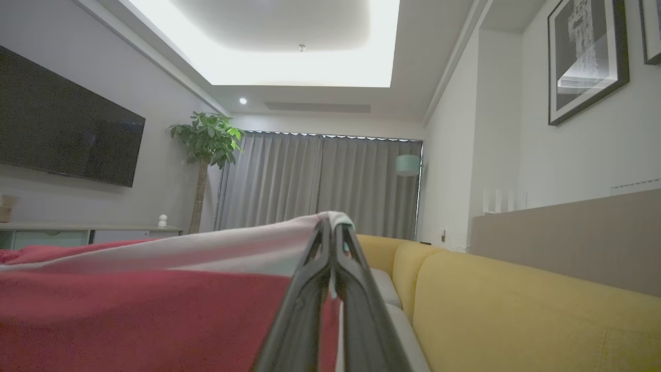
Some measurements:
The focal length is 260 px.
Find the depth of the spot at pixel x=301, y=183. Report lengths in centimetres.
377.0 centimetres.
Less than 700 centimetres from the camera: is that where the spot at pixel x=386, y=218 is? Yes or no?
Yes.
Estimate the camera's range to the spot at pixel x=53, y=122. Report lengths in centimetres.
176.5 centimetres.
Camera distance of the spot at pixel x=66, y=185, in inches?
78.1 inches.
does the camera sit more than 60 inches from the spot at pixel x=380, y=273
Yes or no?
Yes.
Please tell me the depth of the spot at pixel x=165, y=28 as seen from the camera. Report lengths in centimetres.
232.2 centimetres.
